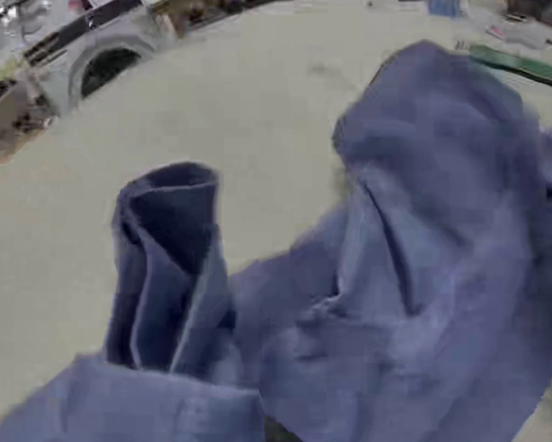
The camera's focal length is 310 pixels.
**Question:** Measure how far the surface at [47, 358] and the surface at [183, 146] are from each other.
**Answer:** 0.246 m

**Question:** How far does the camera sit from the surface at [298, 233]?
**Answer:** 0.196 m

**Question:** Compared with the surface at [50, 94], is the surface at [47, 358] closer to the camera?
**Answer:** Yes

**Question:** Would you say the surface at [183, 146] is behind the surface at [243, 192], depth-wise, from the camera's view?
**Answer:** Yes

